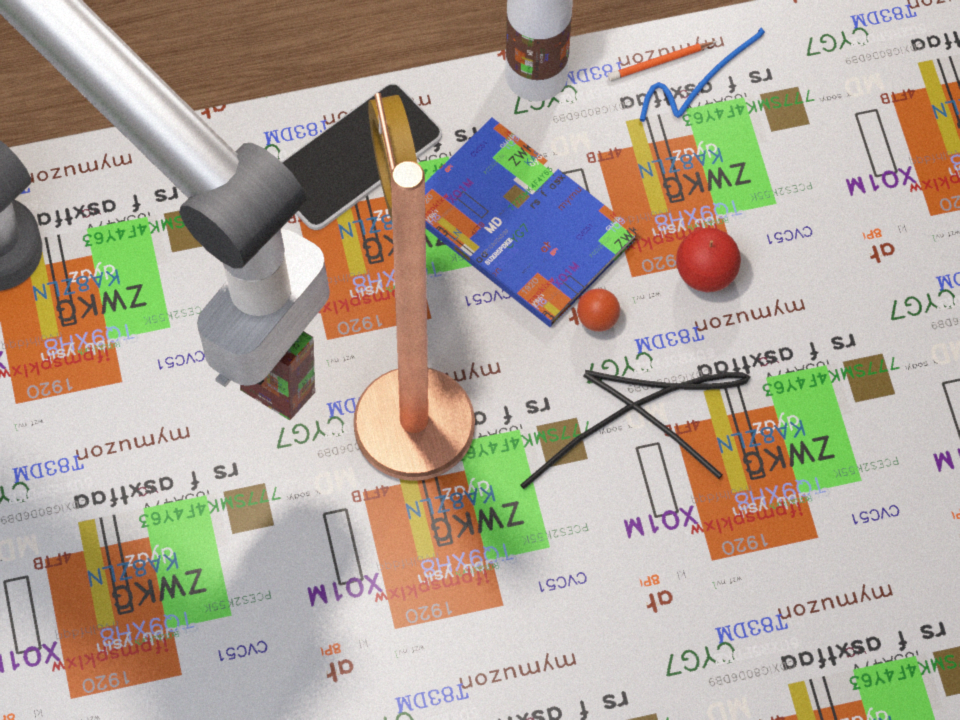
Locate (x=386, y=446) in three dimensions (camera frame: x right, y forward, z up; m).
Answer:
(-0.084, 2.829, -0.078)

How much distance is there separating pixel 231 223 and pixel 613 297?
623 mm

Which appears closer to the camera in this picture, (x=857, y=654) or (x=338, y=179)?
(x=857, y=654)

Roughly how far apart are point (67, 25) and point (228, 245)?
0.660 ft

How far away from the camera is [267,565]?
2794 millimetres

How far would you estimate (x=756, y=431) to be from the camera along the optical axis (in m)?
2.85

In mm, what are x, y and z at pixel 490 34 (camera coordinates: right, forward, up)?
(12, 3737, 387)

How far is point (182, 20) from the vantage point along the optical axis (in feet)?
12.28

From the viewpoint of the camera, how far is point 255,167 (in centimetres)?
234.7

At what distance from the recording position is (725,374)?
9.418 ft

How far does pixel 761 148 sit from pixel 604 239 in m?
0.18

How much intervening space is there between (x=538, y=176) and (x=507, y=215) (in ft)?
0.17

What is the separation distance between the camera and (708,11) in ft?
9.98

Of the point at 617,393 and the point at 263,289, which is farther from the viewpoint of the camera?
the point at 617,393

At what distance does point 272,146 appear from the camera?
2.97 m

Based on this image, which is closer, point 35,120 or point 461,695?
point 461,695

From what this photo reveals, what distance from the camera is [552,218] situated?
9.605 ft
